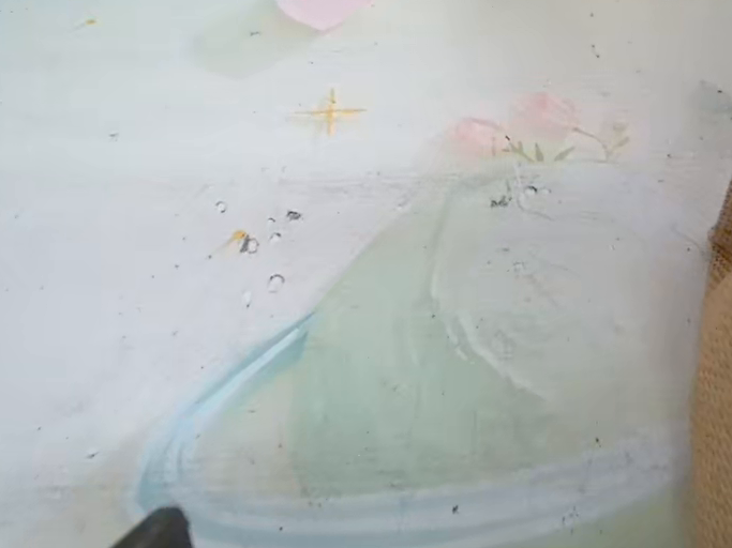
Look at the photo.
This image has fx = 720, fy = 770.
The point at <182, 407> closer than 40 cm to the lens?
yes
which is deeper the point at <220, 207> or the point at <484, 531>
the point at <220, 207>
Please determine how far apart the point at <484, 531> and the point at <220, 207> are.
approximately 16 cm
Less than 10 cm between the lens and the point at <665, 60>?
no
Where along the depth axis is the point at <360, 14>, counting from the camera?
approximately 38 cm
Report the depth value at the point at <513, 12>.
approximately 37 cm
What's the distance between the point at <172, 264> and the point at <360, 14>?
approximately 17 cm
